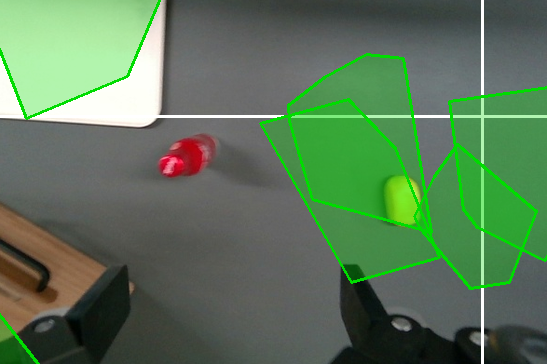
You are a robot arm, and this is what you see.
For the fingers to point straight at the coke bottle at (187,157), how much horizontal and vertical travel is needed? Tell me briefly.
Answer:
72 mm left and 5 mm up, then it's aligned.
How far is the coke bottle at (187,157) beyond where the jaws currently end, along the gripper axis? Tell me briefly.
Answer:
290 mm from the fingertips.
